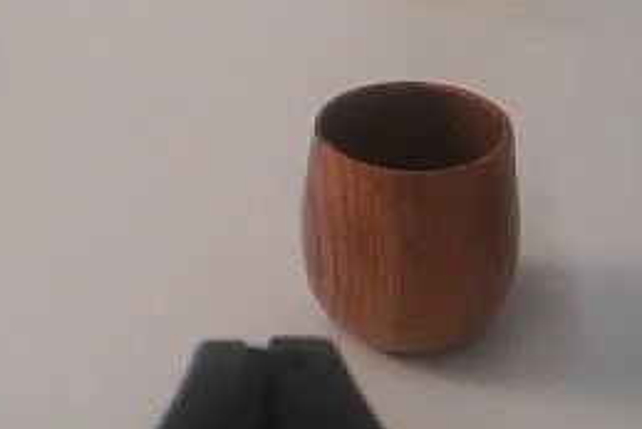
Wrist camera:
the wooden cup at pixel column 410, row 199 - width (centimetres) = 7.2
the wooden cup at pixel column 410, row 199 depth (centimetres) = 39.3
